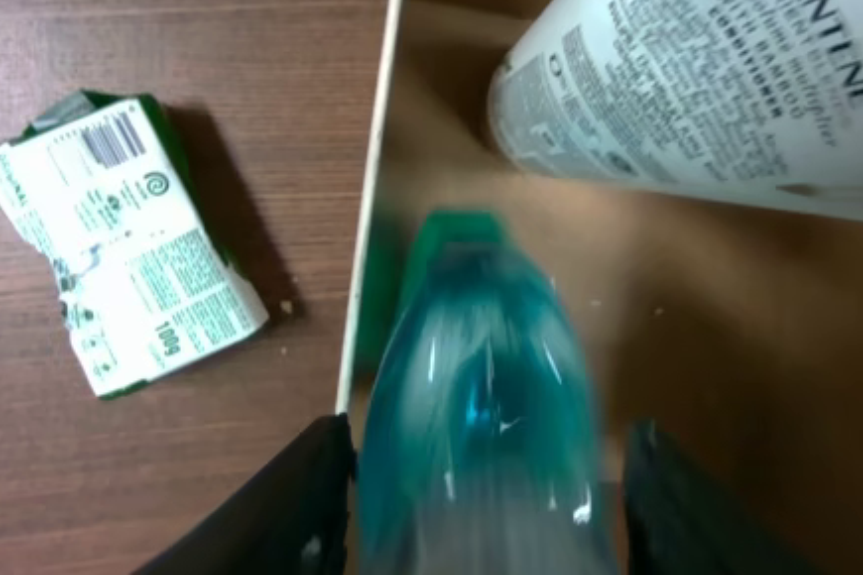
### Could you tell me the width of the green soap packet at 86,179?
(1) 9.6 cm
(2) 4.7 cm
2

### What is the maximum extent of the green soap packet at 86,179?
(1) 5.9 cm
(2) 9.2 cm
2

